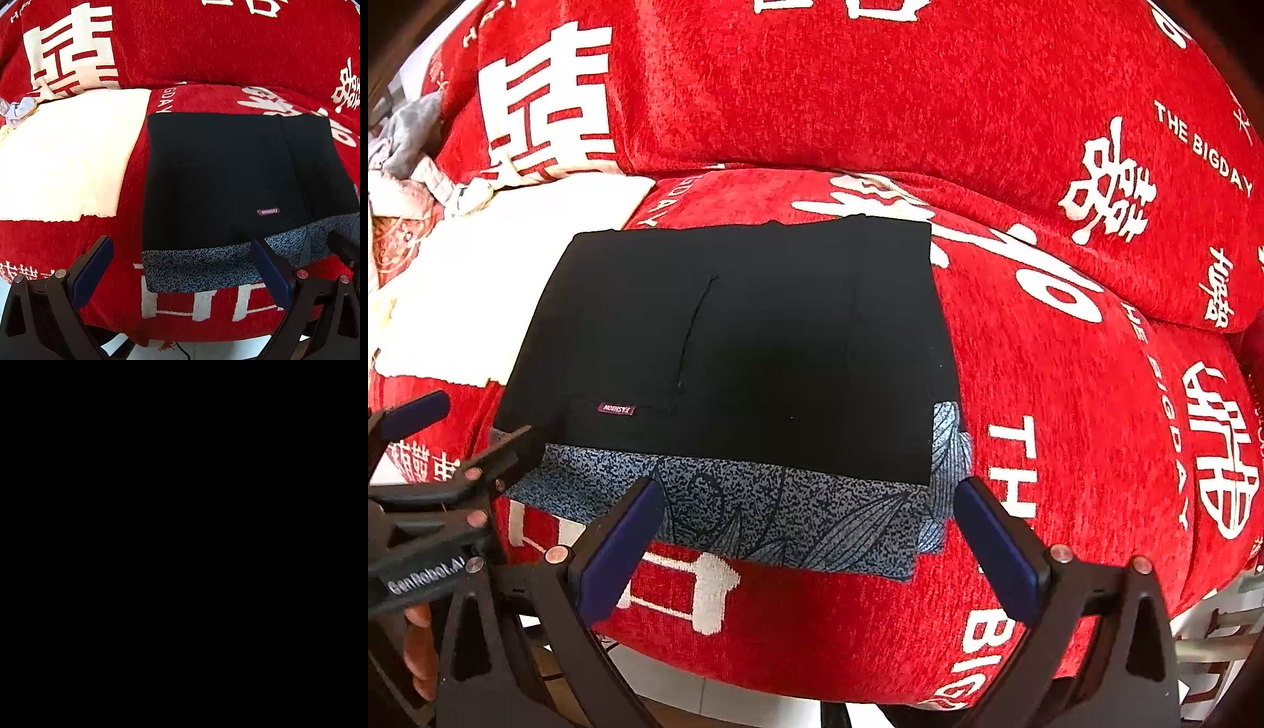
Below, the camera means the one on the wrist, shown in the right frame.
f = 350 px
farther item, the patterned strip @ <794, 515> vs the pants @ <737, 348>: the pants
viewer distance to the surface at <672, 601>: 16.4 cm
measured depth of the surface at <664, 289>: 17.9 cm
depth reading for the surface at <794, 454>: 13.9 cm
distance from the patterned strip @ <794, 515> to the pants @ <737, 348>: 8.0 cm
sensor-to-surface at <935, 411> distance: 14.8 cm
